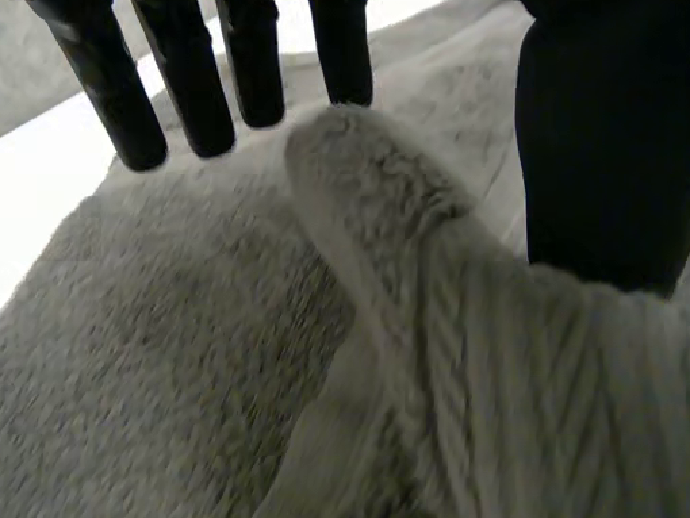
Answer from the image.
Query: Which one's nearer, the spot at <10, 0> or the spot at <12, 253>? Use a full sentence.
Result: Depth-wise, of the spot at <10, 0> and the spot at <12, 253>, the nearer is the spot at <12, 253>.
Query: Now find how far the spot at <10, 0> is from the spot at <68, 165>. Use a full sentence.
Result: The estimated distance from the spot at <10, 0> to the spot at <68, 165> is 27.0 cm.
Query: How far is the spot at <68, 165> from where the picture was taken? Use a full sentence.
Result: The range from the camera to the spot at <68, 165> is 38.9 cm.
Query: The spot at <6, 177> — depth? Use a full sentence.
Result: From the lens, the spot at <6, 177> is about 41.4 cm away.
